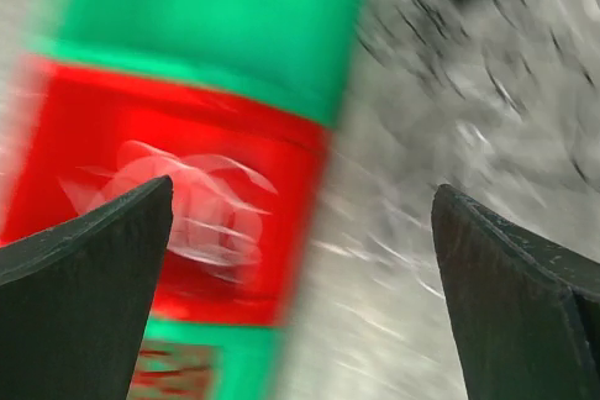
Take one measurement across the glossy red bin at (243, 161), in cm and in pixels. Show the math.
Real size ≈ 18.3 cm
Edges: (16, 160), (305, 232)
Apparent size = √((305 − 16)² + (232 − 160)²) = 298 px
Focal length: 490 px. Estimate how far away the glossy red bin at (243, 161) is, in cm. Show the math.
Distance = focal length × real size ÷ apparent size = 490 × 18.3 ÷ 298 = 30.1 cm
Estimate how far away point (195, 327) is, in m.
0.245
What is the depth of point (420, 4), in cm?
30.8
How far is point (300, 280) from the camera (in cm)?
30.0
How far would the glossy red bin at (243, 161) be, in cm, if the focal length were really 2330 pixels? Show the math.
Distance = focal length × real size ÷ apparent size = 2330 × 18.3 ÷ 298 = 143.1 cm
